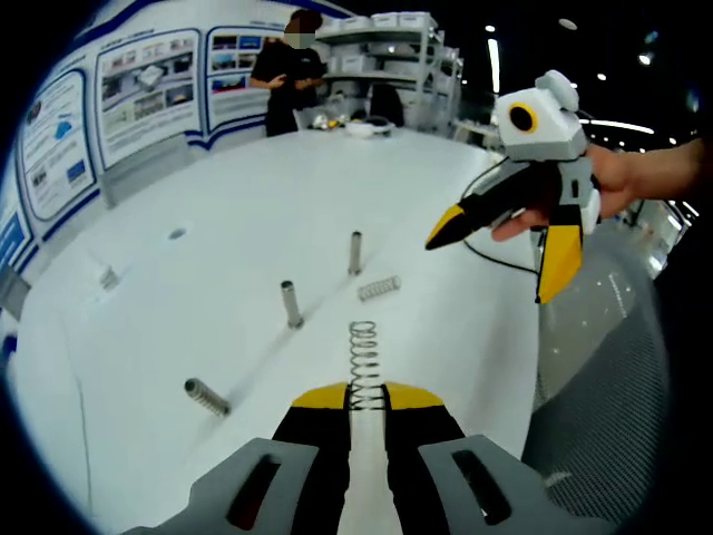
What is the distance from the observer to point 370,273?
0.999ft

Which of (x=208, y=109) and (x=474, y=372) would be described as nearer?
(x=474, y=372)

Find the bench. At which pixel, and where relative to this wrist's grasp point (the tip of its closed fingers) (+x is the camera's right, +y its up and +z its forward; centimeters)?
(224, 177), offset (-40.0, 33.5, 45.1)

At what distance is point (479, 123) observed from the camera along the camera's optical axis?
13.893ft

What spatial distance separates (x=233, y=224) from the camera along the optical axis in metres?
0.377

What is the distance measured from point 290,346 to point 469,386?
7.13 inches

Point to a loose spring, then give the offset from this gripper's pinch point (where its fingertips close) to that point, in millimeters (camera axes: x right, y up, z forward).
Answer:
(379, 289), offset (18, 39, 162)

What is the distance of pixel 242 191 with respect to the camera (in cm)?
48.8

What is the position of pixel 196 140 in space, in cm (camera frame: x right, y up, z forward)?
(-146.2, 117.5, 148.6)

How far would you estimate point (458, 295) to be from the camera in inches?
11.16

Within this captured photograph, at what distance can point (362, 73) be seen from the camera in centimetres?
172.1

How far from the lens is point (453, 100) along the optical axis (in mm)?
2592

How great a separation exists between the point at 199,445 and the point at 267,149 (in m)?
0.964

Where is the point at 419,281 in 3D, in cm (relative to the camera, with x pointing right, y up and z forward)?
(7.6, -1.1, 29.9)

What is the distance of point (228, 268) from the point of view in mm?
294

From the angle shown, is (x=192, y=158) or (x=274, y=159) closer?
(x=274, y=159)

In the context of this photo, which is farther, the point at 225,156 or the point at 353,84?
the point at 353,84

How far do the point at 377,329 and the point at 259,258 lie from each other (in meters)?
0.193

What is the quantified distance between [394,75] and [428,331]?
2358mm
